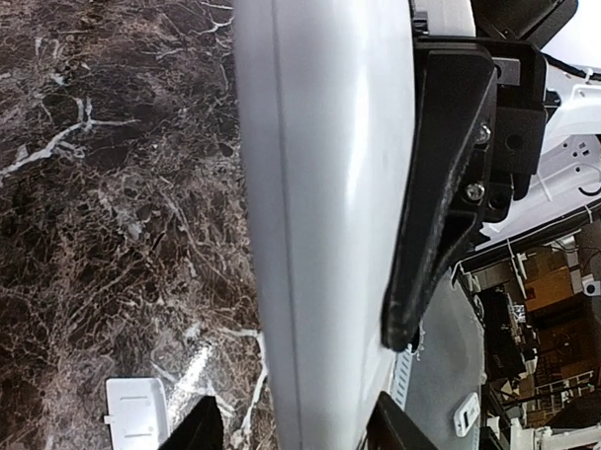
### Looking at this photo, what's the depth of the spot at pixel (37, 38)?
About 187 mm

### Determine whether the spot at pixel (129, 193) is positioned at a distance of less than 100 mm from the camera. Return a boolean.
False

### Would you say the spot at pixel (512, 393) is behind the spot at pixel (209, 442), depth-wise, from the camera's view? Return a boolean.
True

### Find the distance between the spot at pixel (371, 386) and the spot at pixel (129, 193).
About 215 mm

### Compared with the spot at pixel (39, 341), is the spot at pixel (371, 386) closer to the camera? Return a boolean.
True

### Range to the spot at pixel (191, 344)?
About 213 mm

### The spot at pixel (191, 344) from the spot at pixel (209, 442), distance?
About 160 mm

